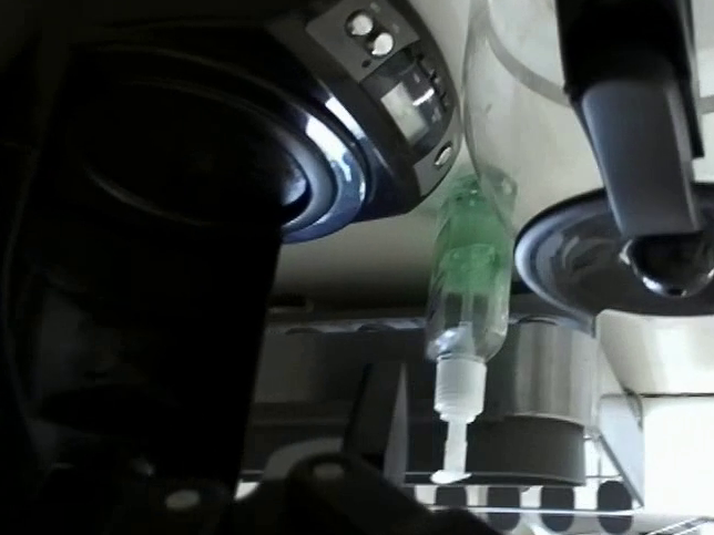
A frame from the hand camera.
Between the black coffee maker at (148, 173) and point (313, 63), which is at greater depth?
Of the two, the black coffee maker at (148, 173) and point (313, 63), the farther is the black coffee maker at (148, 173).
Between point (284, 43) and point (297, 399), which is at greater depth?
Of the two, point (284, 43) and point (297, 399), the farther is point (297, 399).
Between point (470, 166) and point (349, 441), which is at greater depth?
Of the two, point (470, 166) and point (349, 441), the farther is point (470, 166).
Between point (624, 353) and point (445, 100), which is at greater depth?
Of the two, point (624, 353) and point (445, 100), the farther is point (624, 353).
